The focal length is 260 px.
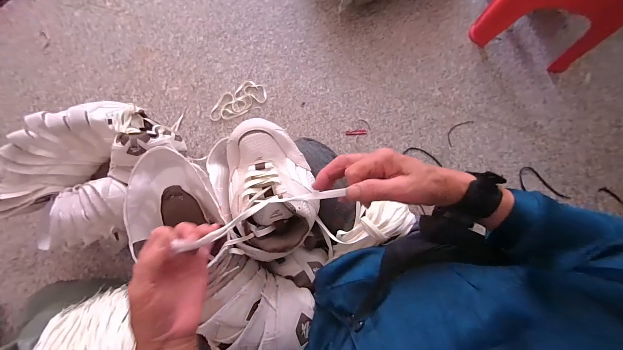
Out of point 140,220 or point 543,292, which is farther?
point 140,220

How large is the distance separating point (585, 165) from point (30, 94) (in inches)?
77.04

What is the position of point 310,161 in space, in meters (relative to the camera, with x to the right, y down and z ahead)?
(-0.002, -0.024, 0.459)

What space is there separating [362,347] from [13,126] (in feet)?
4.355

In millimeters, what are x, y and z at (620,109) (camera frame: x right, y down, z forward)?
(1083, -231, 925)

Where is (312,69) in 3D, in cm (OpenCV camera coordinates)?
(0.2, -38.5, 96.7)

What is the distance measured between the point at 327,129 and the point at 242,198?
1.930 ft

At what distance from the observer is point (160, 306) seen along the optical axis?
25.9 centimetres

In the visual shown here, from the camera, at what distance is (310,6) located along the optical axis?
3.322 feet

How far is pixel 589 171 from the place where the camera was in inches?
34.41

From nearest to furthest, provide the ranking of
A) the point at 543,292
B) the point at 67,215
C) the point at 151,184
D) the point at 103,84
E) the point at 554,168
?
the point at 543,292, the point at 151,184, the point at 67,215, the point at 554,168, the point at 103,84

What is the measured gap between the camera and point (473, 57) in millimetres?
957

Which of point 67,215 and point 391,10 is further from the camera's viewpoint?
point 391,10

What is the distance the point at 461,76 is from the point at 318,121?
1.762 feet

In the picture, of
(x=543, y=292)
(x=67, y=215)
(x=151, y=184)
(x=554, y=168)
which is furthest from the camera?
(x=554, y=168)

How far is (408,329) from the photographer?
0.257 metres

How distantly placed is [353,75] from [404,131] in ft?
0.897

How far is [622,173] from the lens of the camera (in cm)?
86.2

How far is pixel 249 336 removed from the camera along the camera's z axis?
15.18 inches

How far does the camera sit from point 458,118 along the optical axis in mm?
915

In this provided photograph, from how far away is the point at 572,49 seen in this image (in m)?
0.890

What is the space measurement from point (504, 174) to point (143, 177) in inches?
40.13

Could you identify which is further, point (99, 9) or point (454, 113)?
point (99, 9)
